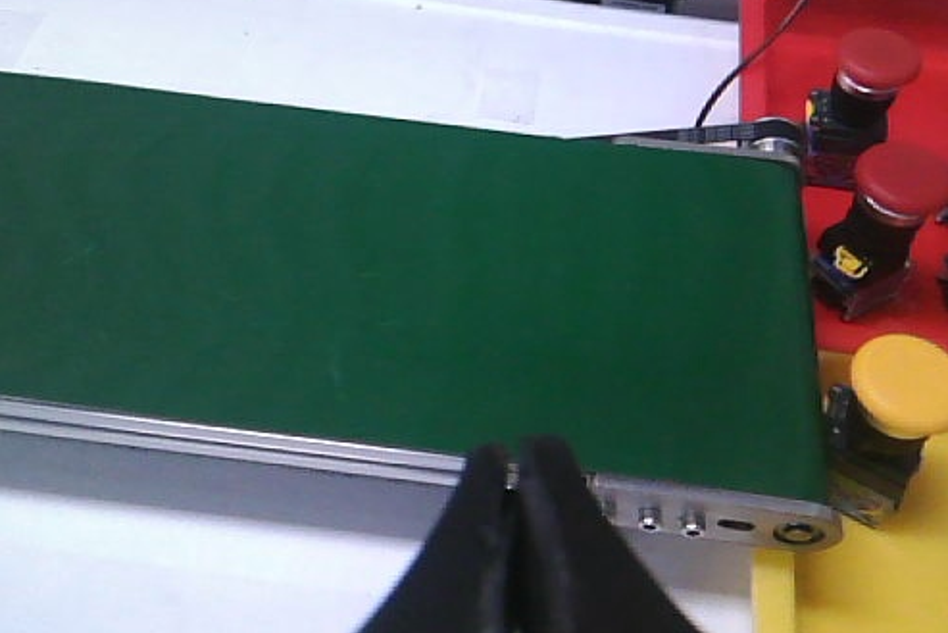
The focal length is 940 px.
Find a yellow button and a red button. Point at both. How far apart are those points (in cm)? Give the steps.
Yellow button: pixel (910, 385), depth ≈ 31.5 cm
Red button: pixel (879, 58), depth ≈ 42.0 cm
Gap across the image ≈ 13.3 cm
Depth gap = 42.0 - 31.5 = 10.5 cm
Distance = √(gap across the image² + depth gap²) = √(13.3² + 10.5²) = 16.9 cm
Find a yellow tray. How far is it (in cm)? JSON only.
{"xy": [918, 630], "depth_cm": 34.1}
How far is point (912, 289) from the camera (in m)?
0.43
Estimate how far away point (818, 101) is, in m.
0.45
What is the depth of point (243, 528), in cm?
35.7
